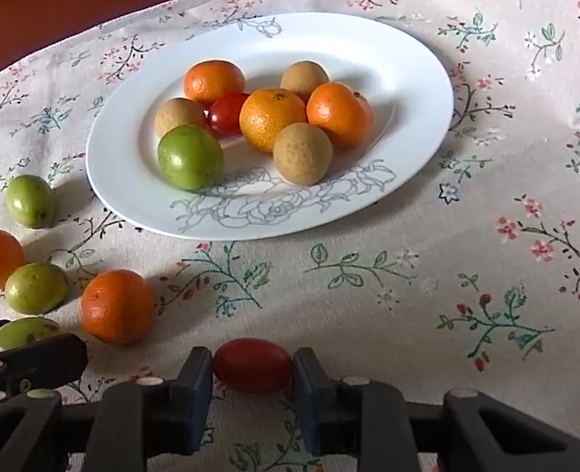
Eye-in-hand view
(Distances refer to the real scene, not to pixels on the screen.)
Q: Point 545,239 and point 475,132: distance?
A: Approximately 0.074 m.
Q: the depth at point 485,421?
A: Approximately 0.081 m.
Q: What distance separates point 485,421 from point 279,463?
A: Approximately 0.088 m.
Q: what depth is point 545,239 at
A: Approximately 0.189 m.
